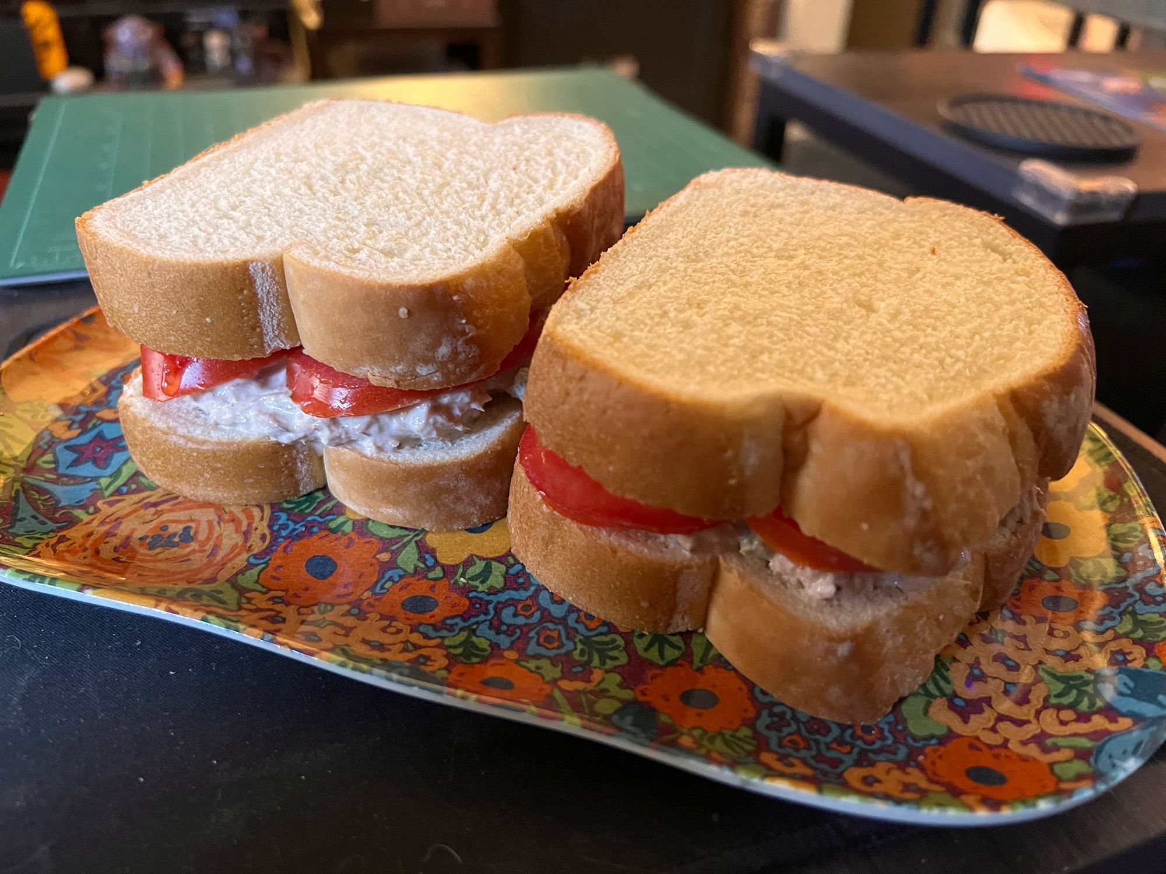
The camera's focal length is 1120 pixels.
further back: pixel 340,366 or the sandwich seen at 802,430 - Pixel 340,366.
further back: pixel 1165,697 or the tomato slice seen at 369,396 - The tomato slice seen at 369,396.
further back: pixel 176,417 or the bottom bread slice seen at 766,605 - Pixel 176,417.
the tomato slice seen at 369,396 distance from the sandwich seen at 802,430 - 101 millimetres.
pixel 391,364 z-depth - 249 millimetres.
